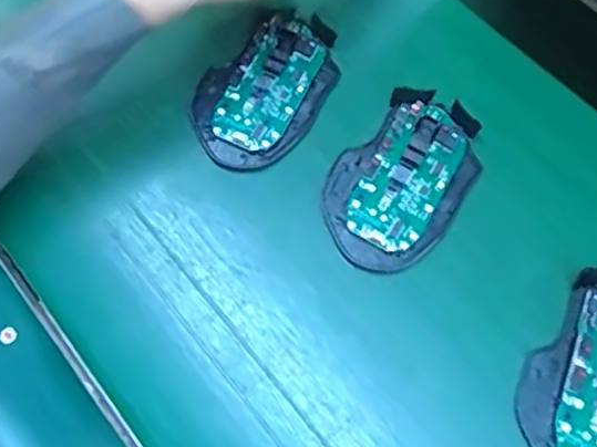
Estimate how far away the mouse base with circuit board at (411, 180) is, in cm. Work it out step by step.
Edge pixels: (465, 109), (342, 256)
Physical size ≈ 11.3 cm
Size in pixels = sqrt((465 - 342)^2 + (256 - 109)^2) = 192 px
Focal length ≈ 650 px
Distance from the camera = focal length * physical size / size in pixels = 650 * 11.3 / 192 = 38.3 cm
